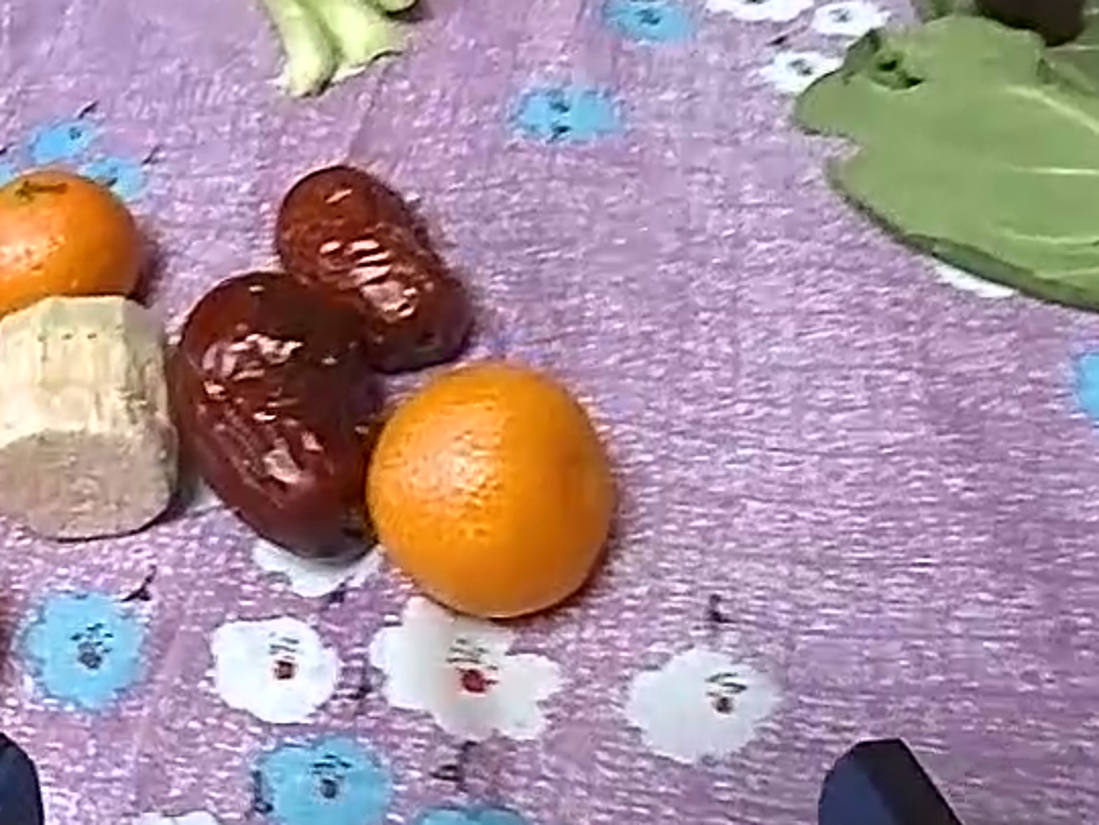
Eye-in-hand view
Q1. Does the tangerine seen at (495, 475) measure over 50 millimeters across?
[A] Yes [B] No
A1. B

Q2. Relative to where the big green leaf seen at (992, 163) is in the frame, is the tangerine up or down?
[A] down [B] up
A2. A

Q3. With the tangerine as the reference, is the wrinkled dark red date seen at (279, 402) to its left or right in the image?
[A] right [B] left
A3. B

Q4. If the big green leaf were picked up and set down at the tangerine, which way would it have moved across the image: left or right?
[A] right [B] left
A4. B

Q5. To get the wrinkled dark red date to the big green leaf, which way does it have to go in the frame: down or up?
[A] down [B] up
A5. B

